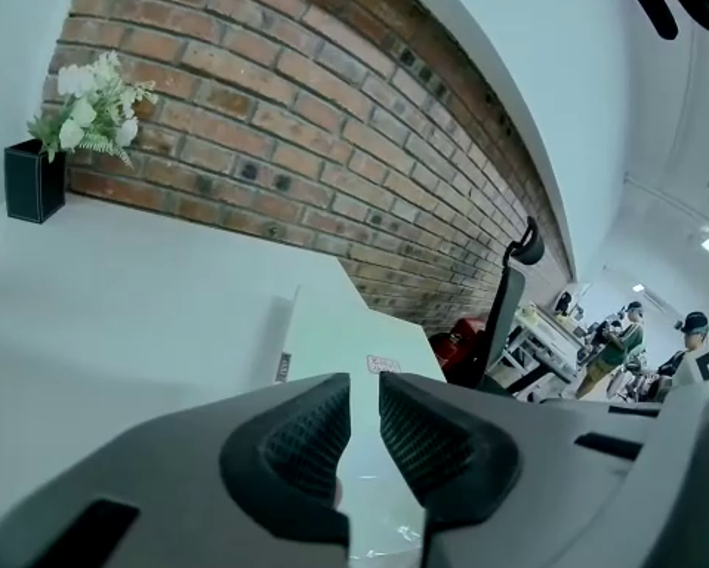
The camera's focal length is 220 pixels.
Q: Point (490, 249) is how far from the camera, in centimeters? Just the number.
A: 110.1
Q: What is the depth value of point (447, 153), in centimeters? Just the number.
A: 61.8
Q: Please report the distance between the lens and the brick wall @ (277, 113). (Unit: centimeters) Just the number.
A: 38.9
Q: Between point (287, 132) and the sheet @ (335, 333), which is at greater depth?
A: point (287, 132)
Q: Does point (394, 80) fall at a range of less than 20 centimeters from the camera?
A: nope
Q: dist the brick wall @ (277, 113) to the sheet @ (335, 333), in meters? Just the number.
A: 0.461
